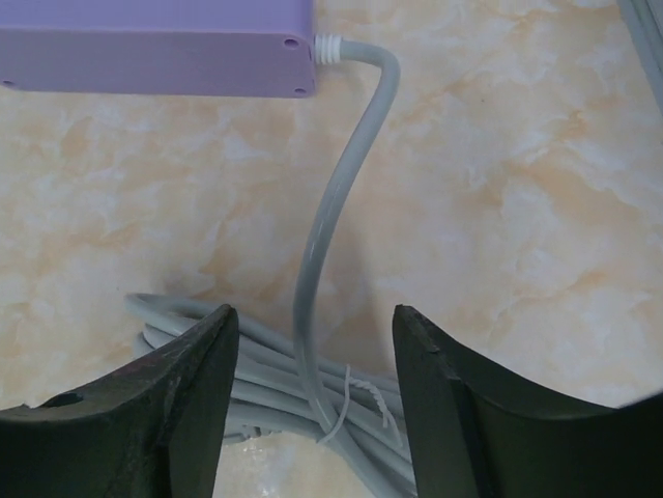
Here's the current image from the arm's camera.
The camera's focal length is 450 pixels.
How far away from the viewer does the surface at 661,314 sit?
(A) 11.5cm
(B) 6.7cm
(C) 19.8cm
(D) 3.9cm
(C) 19.8cm

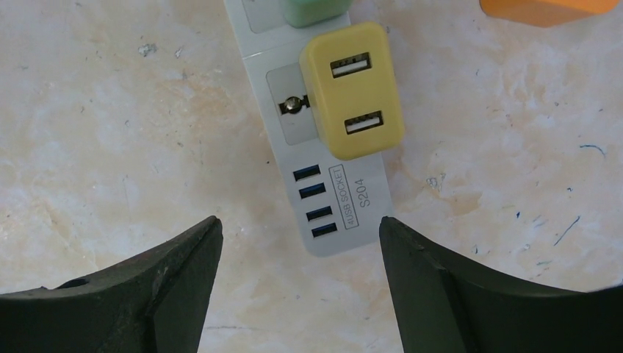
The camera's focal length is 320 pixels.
How far away from the viewer does the surface at 154,148 sit?
(A) 9.7cm
(B) 5.5cm
(C) 17.1cm
(C) 17.1cm

